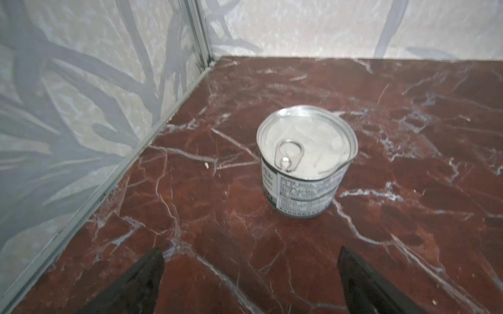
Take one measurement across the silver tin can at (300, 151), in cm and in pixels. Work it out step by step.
True size ≈ 9.3 cm
Edges: (272, 205), (324, 109)
Size in the image = √((324 − 272)² + (205 − 109)²) = 109 px
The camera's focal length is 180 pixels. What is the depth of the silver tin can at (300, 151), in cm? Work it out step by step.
Distance = focal length × true size ÷ size in the image = 180 × 9.3 ÷ 109 = 15.4 cm
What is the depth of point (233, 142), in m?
0.23
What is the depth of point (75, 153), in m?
0.24
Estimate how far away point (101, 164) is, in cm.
27.1
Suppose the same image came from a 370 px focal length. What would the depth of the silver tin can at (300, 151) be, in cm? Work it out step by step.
Distance = focal length × true size ÷ size in the image = 370 × 9.3 ÷ 109 = 31.6 cm
